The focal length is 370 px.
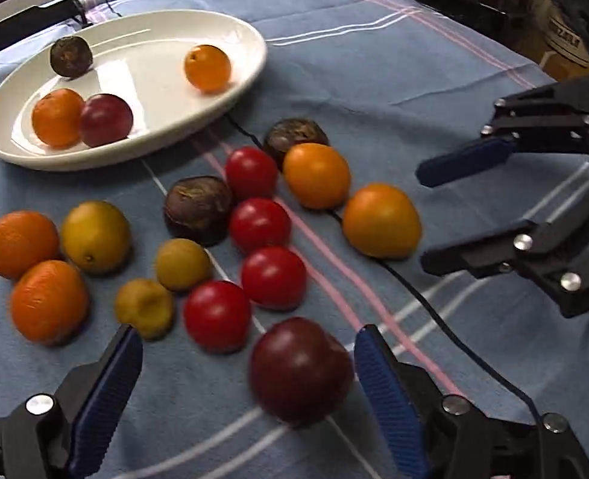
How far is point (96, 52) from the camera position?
0.319 metres

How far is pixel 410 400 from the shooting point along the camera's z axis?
0.080 m

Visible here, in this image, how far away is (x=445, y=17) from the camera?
42.2 centimetres

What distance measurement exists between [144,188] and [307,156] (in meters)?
0.106

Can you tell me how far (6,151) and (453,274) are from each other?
297 millimetres

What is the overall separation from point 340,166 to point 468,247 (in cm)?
8.4

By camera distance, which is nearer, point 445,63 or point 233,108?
point 233,108

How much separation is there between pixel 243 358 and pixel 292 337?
3.9 cm

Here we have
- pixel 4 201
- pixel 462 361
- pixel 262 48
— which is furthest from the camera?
pixel 262 48

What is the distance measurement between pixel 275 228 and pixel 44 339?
124 millimetres

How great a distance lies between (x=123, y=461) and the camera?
0.398 ft

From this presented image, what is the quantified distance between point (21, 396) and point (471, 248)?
218 millimetres

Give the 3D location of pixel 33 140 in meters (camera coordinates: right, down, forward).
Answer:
(-0.207, -0.080, 0.236)

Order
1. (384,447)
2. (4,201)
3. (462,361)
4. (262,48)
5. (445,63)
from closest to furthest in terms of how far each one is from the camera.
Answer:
(384,447)
(462,361)
(4,201)
(262,48)
(445,63)

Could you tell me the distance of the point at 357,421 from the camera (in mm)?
140

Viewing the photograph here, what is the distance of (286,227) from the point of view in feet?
0.591

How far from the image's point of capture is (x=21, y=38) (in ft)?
1.137

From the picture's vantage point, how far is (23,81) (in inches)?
10.48

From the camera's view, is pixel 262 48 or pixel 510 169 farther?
pixel 262 48

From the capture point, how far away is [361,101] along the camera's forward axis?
11.24 inches

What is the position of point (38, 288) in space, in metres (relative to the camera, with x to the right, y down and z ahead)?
(-0.115, 0.023, 0.139)

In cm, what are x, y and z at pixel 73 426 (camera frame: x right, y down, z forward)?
(-4.6, 4.1, 6.2)

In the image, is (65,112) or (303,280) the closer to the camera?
(303,280)
